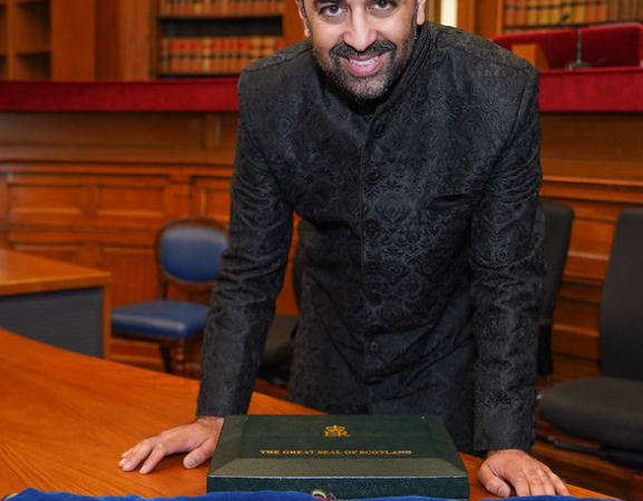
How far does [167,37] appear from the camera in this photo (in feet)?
24.3

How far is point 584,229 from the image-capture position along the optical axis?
2.77m

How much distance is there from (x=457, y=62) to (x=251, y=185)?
37 centimetres

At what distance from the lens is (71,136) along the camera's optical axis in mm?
4323

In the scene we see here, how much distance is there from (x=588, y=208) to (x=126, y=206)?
234 centimetres

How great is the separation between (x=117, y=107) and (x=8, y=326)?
1.68 metres

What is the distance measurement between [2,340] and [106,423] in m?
0.59

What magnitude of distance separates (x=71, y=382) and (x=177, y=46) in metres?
6.11

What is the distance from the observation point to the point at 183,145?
13.6 feet

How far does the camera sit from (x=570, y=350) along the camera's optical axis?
283 centimetres

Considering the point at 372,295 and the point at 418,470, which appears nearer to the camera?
the point at 418,470

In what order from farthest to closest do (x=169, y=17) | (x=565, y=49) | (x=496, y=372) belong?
1. (x=169, y=17)
2. (x=565, y=49)
3. (x=496, y=372)

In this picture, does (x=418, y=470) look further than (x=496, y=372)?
No

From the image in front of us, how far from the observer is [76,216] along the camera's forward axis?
4.35m

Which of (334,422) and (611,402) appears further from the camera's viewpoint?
(611,402)

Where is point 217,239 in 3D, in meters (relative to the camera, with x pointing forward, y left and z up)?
(3.60, 0.42, 0.04)

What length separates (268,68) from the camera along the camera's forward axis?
4.76ft

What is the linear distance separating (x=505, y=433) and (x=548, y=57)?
2.71m

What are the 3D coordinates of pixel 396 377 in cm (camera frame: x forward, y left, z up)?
(149, -13, -21)

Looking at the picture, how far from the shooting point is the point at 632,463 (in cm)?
201

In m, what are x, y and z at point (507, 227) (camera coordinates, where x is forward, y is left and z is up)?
(1.29, -0.27, 0.03)

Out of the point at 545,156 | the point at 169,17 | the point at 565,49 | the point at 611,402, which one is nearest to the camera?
the point at 611,402

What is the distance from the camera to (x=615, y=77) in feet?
8.60
